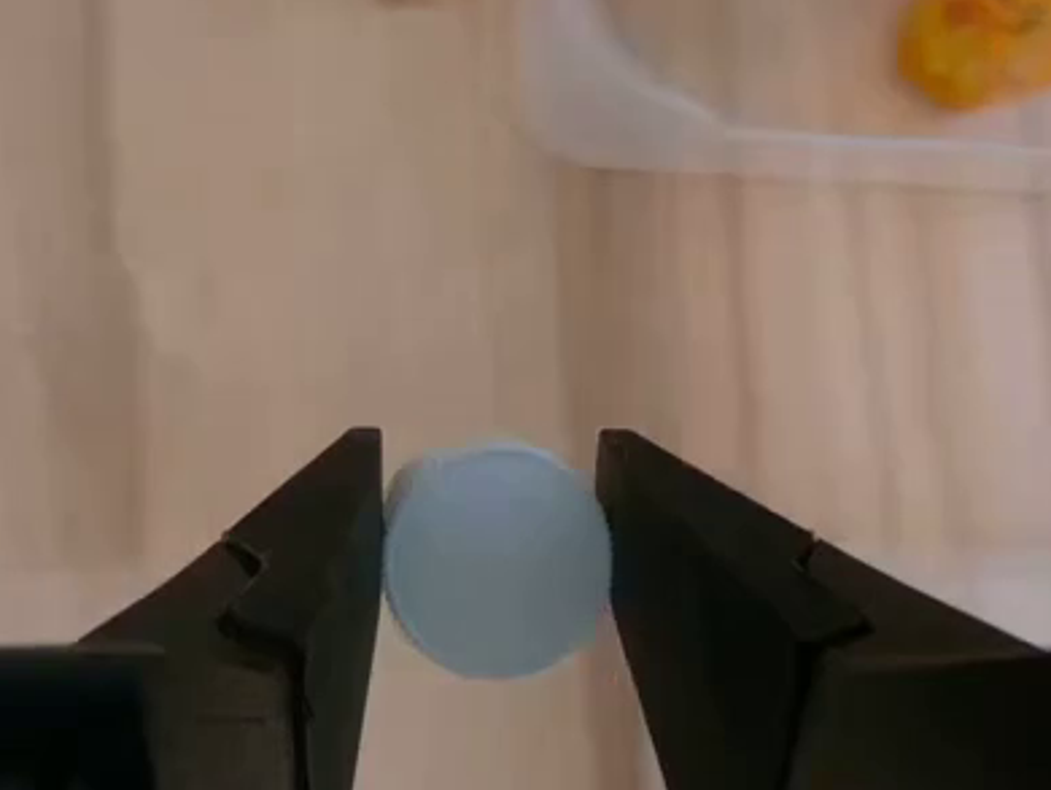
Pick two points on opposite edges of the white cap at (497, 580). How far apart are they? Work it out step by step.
Real span ≈ 2.5 cm
Opposite edges: (497, 446), (497, 678)
Span in pixels = 678 - 446 = 232 px
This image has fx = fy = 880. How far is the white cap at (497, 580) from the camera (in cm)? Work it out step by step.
Depth = focal length · real span / span in pixels = 880 · 2.5 / 232 = 9.5 cm
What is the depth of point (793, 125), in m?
0.24
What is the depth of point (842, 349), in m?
0.24
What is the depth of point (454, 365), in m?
0.23
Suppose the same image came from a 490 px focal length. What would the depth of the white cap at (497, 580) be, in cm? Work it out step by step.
Depth = focal length · real span / span in pixels = 490 · 2.5 / 232 = 5.3 cm
